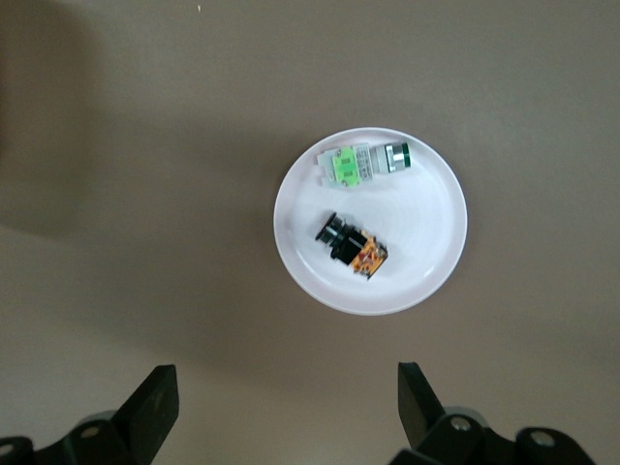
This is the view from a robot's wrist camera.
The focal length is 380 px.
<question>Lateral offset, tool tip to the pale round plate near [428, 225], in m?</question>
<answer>Right by 0.13 m.</answer>
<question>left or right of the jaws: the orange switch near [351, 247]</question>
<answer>Right.</answer>
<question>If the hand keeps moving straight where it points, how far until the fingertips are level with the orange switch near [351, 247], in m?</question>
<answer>Approximately 0.19 m.</answer>
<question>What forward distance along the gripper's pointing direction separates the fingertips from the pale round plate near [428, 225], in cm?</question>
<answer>Approximately 20 cm.</answer>
